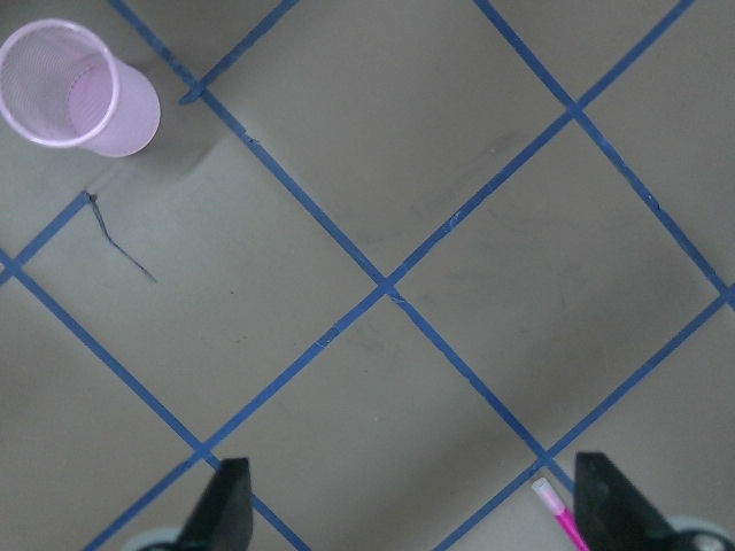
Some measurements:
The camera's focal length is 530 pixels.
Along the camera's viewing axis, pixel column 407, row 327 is 0.514 m out.
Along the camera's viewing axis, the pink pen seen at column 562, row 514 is 0.532 m out.
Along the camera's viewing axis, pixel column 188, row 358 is 0.509 m out.
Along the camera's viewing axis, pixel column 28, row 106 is 0.408 m out.
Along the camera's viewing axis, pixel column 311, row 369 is 0.515 m out.
